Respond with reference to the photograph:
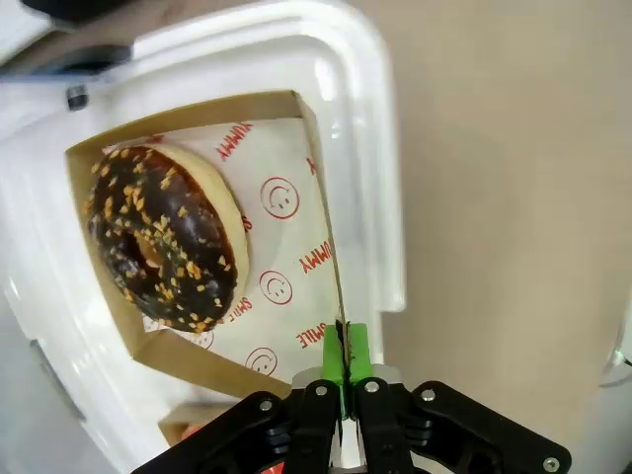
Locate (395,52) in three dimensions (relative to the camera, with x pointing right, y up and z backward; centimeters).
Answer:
(4.5, 10.6, -17.9)

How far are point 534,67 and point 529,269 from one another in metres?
0.143

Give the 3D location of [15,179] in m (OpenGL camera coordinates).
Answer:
(-0.227, 0.047, -0.200)

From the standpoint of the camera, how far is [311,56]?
0.551ft

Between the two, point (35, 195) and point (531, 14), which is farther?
point (35, 195)

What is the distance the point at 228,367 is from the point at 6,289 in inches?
8.52

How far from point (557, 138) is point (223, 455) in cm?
25.4

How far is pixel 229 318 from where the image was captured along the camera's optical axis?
0.552ft

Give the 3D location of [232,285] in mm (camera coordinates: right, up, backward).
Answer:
(-32, -17, -136)

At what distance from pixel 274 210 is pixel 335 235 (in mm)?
77

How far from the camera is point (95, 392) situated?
0.272 m

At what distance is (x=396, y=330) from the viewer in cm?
24.9

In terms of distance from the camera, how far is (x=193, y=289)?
0.134 meters

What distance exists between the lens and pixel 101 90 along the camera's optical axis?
0.580ft

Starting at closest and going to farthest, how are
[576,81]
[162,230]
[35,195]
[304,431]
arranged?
[304,431], [162,230], [576,81], [35,195]

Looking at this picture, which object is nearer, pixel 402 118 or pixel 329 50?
pixel 329 50

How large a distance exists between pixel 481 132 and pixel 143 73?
0.651ft

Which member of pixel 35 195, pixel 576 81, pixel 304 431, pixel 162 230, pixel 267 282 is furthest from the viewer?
pixel 35 195

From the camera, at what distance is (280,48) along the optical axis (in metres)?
0.165

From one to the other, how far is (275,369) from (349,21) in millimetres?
177

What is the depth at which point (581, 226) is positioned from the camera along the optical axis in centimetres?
22.0

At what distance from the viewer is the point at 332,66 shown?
17.0cm

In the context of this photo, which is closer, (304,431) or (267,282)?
(304,431)
